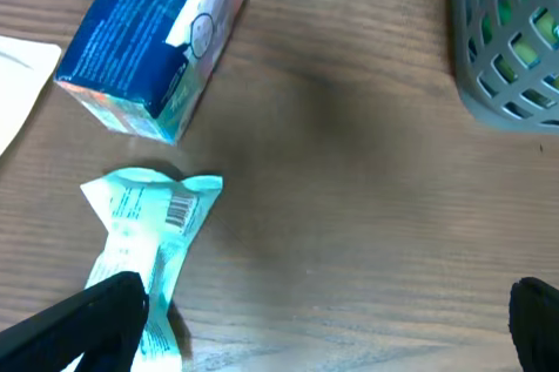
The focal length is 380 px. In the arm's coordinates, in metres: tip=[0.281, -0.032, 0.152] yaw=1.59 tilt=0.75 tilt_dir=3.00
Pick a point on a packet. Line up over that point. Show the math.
Packet: at (152, 209)
Where the gripper would land: (290, 282)
Error right in the image ~ -0.081 m
Error up in the image ~ 0.040 m
Image right, in the arm's axes = (cos(yaw), sin(yaw)) = (cos(1.59), sin(1.59)) = (-0.019, 1.000)
Image up, in the arm's axes = (-sin(yaw), cos(yaw)) = (-1.000, -0.019)
Move = error right * image right + error up * image up = -0.081 * (-0.019, 1.000) + 0.040 * (-1.000, -0.019) = (-0.038, -0.082) m
New position = tip + move = (0.281, -0.032) + (-0.038, -0.082) = (0.243, -0.114) m
Length of the move = sqrt((-0.038)**2 + (-0.082)**2) = 0.090 m
Lined up to begin with (within 0.02 m)? 0.090 >= 0.02, so no
